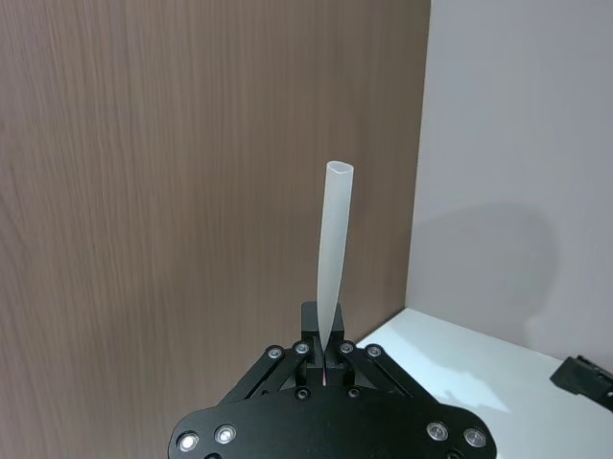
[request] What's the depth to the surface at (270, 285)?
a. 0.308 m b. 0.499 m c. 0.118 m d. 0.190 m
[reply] b
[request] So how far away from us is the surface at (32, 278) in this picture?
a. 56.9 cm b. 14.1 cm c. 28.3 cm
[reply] c
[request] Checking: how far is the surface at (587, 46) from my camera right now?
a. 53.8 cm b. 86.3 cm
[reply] a
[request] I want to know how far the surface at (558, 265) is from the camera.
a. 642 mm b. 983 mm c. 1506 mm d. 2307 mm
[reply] a
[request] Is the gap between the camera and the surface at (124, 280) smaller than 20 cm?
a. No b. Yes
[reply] a
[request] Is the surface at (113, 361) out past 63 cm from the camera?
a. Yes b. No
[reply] b
